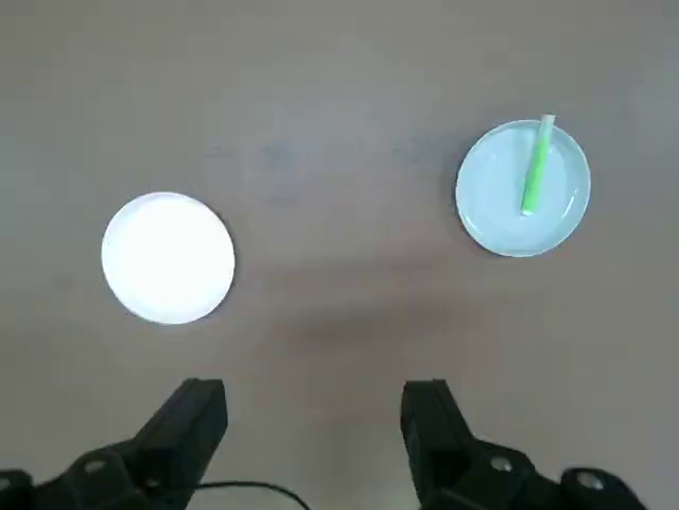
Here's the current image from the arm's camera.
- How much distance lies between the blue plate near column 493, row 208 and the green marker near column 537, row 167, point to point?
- As the crow flies, the blue plate near column 493, row 208 to the green marker near column 537, row 167 is 0.077 m.
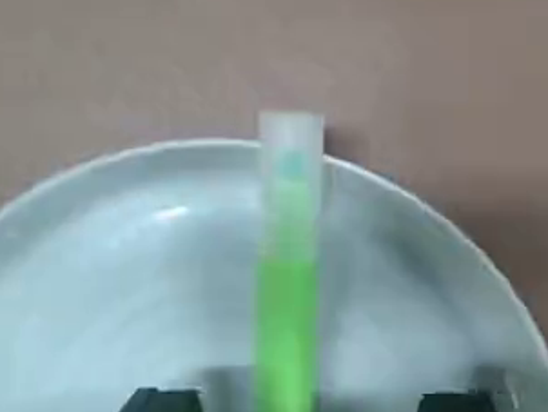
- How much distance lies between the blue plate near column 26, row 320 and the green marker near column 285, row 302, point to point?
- As the crow flies, the blue plate near column 26, row 320 to the green marker near column 285, row 302 is 0.072 m.
